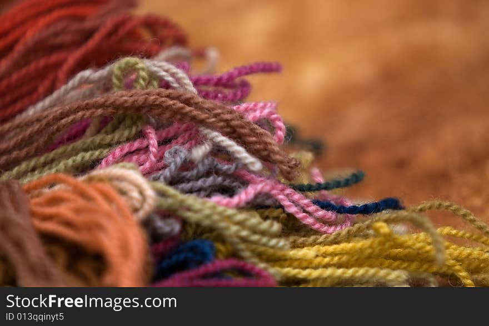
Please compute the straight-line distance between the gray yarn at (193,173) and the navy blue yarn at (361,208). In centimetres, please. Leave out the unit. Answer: 5.7
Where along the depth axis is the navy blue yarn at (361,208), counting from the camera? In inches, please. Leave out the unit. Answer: 10.1
